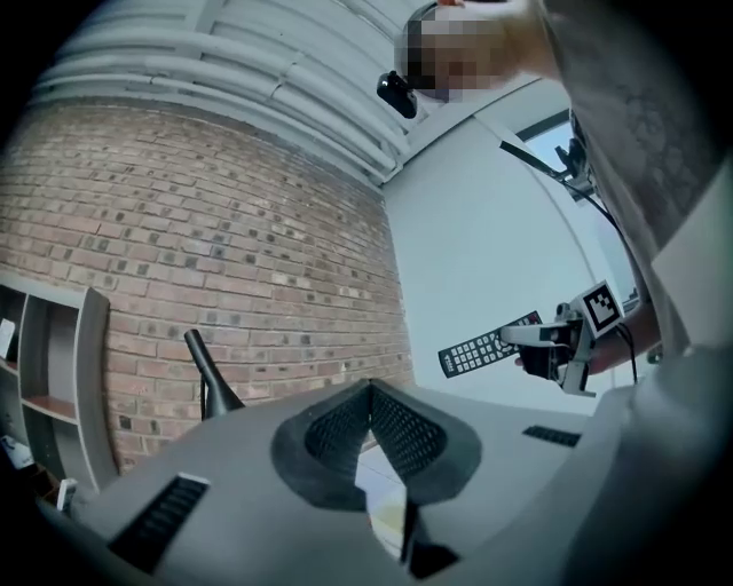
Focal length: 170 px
Q: I'd like to know how much farther the surface at [214, 227] is than the remote seen at [487, 347] from where the camera is. Roughly is fine. Spell it out.
A: two hundred seventy-six millimetres
Q: Range to the surface at [509, 394]? Roughly is fine. Spell it out.
A: six hundred twenty-six millimetres
Q: Hey, which is nearer the camera, the surface at [401, 226] or the surface at [330, 327]?
A: the surface at [330, 327]
Q: Of the surface at [375, 324] and the surface at [213, 293], which sits deeper in the scene?
A: the surface at [375, 324]
Q: The surface at [487, 283] is how far from the camera? Roughly is fine. Spell it out.
A: eight hundred fifteen millimetres
Q: how far the remote seen at [487, 347] from the surface at [487, 283]
Roughly is fine. Spell it out.
A: seven hundred forty-two millimetres
